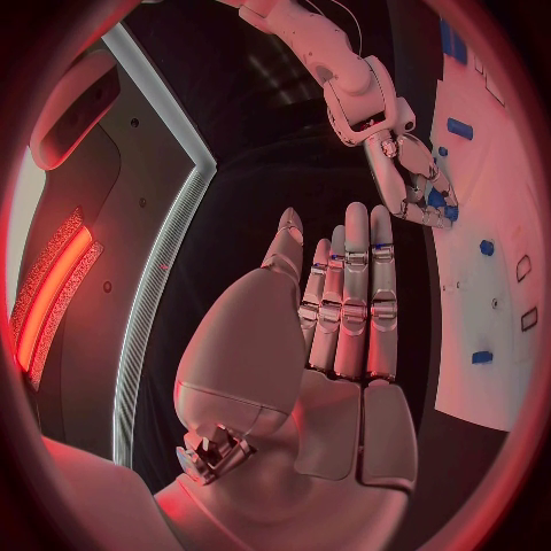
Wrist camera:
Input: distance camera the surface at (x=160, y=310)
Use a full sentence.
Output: From the look of it, the surface at (x=160, y=310) is 1.047 m from the camera.
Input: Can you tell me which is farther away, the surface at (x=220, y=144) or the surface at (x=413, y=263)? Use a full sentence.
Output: Comparing how far the surface at (x=220, y=144) and the surface at (x=413, y=263) are from the camera, the farther is the surface at (x=220, y=144).
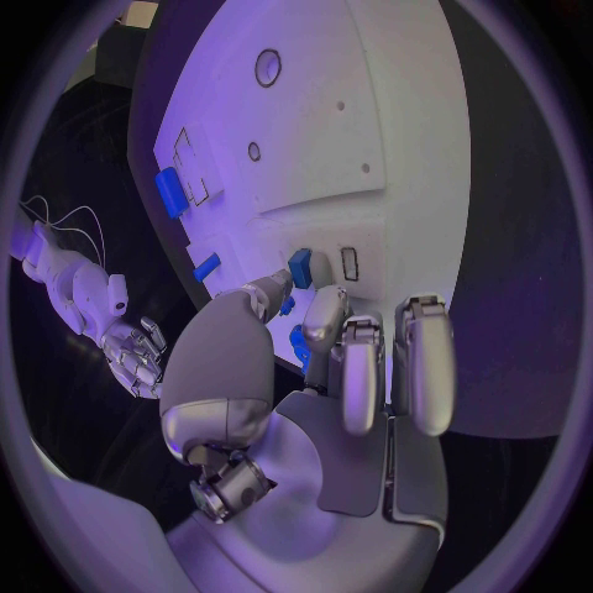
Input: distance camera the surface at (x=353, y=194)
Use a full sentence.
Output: From the look of it, the surface at (x=353, y=194) is 0.097 m from the camera.
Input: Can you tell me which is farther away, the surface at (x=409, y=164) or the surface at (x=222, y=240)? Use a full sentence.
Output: Comparing how far the surface at (x=409, y=164) and the surface at (x=222, y=240) are from the camera, the farther is the surface at (x=222, y=240).
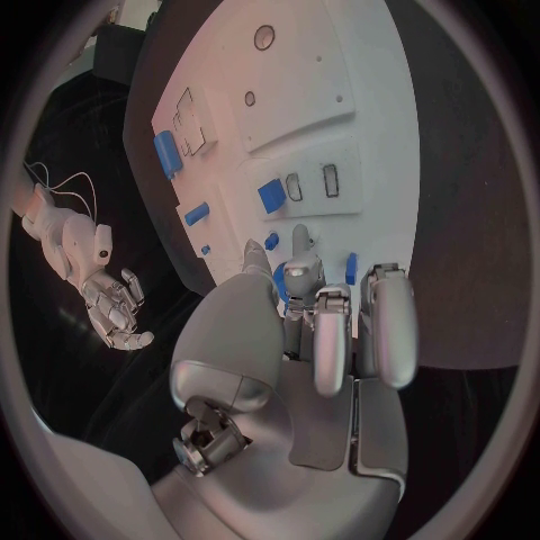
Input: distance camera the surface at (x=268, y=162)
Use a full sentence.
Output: From the look of it, the surface at (x=268, y=162) is 0.139 m from the camera.
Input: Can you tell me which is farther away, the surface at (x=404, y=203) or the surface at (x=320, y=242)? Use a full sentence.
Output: Comparing how far the surface at (x=404, y=203) and the surface at (x=320, y=242) are from the camera, the farther is the surface at (x=320, y=242).
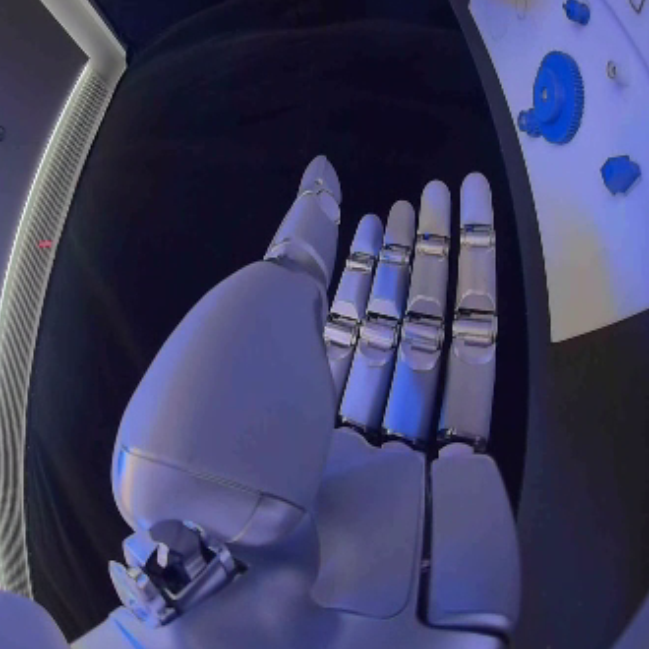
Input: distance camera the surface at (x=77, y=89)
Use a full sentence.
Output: From the look of it, the surface at (x=77, y=89) is 0.694 m from the camera.
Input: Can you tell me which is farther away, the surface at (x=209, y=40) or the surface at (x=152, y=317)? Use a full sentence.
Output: Comparing how far the surface at (x=209, y=40) and the surface at (x=152, y=317) are from the camera, the farther is the surface at (x=209, y=40).
